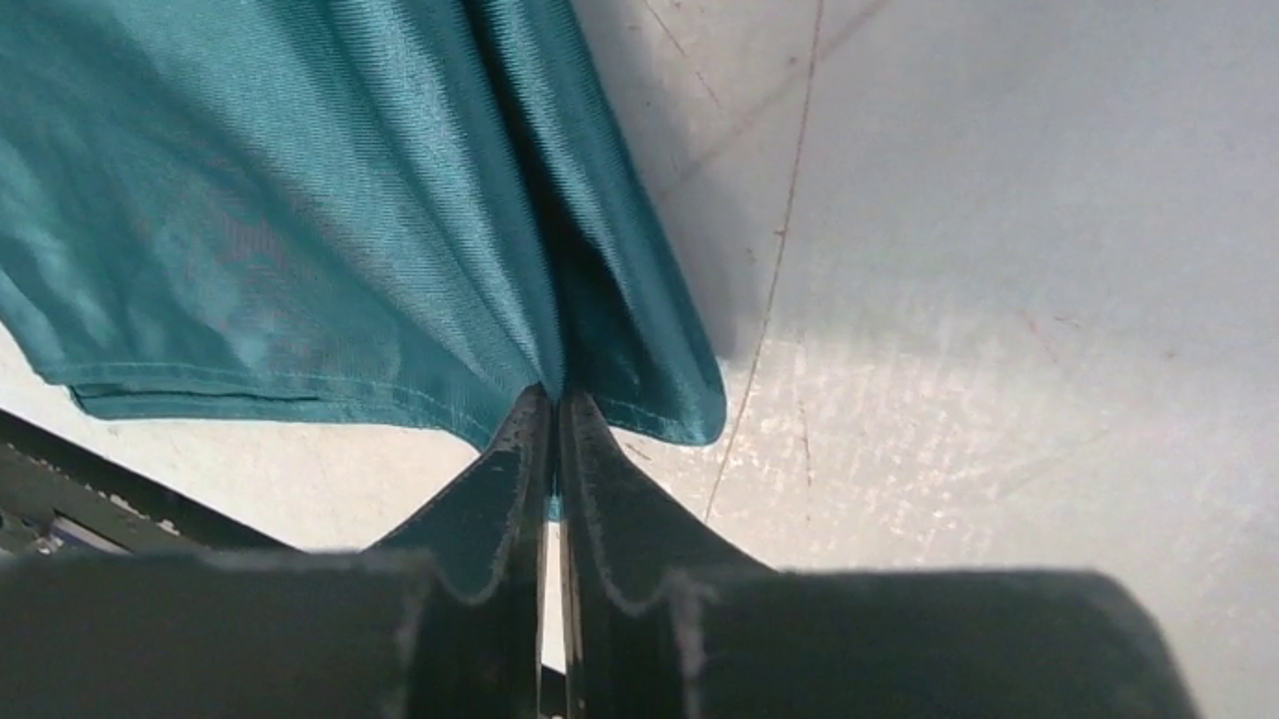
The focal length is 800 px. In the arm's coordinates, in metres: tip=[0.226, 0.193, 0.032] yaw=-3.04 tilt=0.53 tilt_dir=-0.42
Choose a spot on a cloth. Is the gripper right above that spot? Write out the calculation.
Cloth: at (214, 86)
Where the gripper would land: (584, 359)
Offset right in the picture ≈ -0.088 m
Offset up in the picture ≈ 0.040 m
Picture right, in the arm's axes = (cos(yaw), sin(yaw)) = (cos(-3.04), sin(-3.04)) = (-0.995, -0.101)
Picture up, in the arm's axes = (-sin(yaw), cos(yaw)) = (0.101, -0.995)
Move = offset right × picture right + offset up × picture up = -0.088 × (-0.995, -0.101) + 0.040 × (0.101, -0.995) = (0.092, -0.031) m
Target = tip + move = (0.226, 0.193) + (0.092, -0.031) = (0.318, 0.162) m
Length of the move = √(0.092² + (-0.031)²) = 0.097 m
Lined up (within 0.02 m)? 0.097 ≥ 0.02, so no
